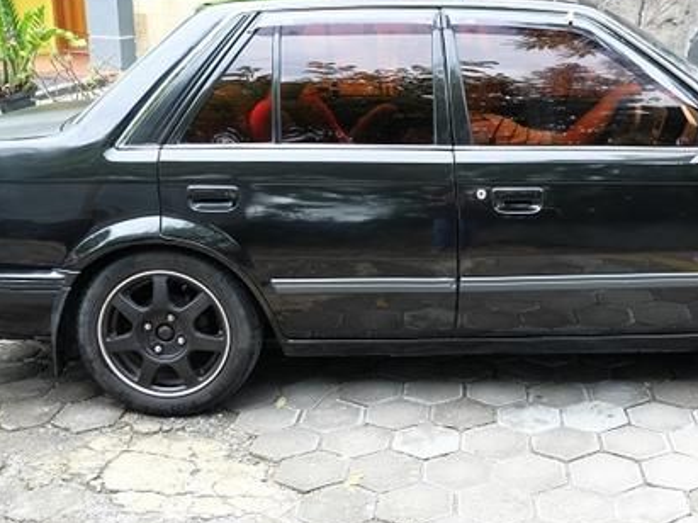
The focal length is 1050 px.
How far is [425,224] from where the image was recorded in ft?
12.4

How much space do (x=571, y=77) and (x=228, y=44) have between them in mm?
1272

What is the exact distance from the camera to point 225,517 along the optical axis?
3.37 m

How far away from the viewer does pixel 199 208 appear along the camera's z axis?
3832 millimetres

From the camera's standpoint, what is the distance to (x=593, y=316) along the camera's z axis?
3.86 meters

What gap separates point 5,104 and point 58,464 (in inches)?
253

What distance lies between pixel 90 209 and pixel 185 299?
0.47 m

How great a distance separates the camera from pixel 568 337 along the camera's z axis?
392cm

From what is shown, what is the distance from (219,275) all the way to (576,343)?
1352mm

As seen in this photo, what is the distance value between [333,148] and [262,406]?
1.05m

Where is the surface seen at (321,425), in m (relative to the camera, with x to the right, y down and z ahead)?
(-0.09, 0.60, 3.95)

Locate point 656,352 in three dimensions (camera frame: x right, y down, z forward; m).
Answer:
(1.21, 0.36, 4.06)

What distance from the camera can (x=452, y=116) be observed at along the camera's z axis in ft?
12.4

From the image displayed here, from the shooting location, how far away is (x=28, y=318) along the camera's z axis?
4000 mm

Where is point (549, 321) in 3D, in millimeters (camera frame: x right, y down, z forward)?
(745, 224, 3874)

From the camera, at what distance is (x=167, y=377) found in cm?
406

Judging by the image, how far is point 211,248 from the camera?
12.6 feet

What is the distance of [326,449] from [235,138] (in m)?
1.16
